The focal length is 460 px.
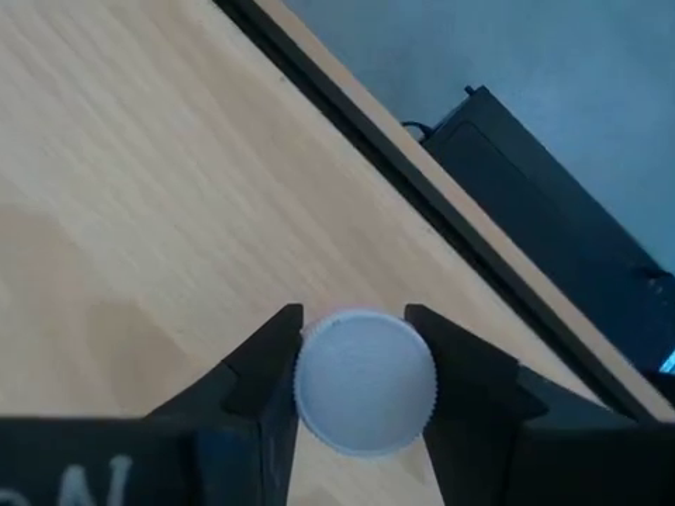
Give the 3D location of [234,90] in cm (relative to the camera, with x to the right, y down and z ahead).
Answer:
(-3.6, -5.7, 15.7)

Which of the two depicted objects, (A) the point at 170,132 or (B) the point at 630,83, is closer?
(A) the point at 170,132

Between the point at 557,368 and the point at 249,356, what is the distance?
0.134 metres

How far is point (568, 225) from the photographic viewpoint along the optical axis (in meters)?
0.584

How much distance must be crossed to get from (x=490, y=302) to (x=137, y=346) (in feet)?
0.403

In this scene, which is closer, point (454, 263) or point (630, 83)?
point (454, 263)

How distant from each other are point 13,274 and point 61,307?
0.062ft

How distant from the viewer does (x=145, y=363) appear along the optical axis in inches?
5.81

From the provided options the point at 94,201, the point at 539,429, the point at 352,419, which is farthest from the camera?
the point at 94,201

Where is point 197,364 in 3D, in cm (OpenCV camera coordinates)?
(-4.7, 3.7, 15.0)

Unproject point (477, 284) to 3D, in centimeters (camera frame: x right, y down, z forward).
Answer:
(4.9, 1.1, 16.6)

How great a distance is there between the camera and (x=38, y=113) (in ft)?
0.480

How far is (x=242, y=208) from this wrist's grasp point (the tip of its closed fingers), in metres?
0.067

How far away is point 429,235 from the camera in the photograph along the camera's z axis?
16.4 centimetres

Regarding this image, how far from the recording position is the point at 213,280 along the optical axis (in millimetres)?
152

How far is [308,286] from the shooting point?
15.7cm

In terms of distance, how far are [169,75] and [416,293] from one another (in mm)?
114

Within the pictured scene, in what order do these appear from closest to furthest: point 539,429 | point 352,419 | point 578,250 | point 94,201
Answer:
point 539,429, point 352,419, point 94,201, point 578,250

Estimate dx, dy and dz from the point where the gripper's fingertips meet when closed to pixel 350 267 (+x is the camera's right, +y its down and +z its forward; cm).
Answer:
(0.1, -1.3, 5.0)

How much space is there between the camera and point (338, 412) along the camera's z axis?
84 mm

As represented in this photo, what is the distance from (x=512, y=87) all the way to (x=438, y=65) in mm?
196

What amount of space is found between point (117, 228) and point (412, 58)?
1.065m

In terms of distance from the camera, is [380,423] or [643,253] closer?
[380,423]

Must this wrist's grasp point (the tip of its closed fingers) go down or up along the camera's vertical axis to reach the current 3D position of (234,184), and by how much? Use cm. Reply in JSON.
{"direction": "up", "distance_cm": 4.1}

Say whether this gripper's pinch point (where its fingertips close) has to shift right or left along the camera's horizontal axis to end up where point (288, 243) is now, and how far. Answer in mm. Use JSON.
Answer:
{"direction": "left", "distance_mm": 20}

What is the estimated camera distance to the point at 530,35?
115.6 centimetres

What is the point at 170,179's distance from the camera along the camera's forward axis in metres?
0.152
